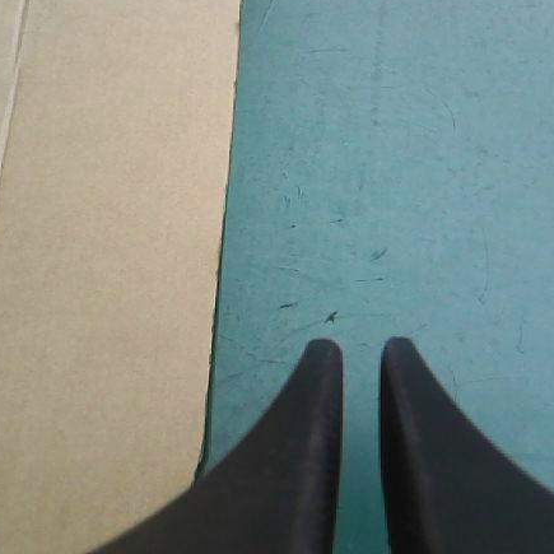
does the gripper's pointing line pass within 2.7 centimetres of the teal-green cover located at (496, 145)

No

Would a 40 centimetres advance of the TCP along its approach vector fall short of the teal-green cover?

No

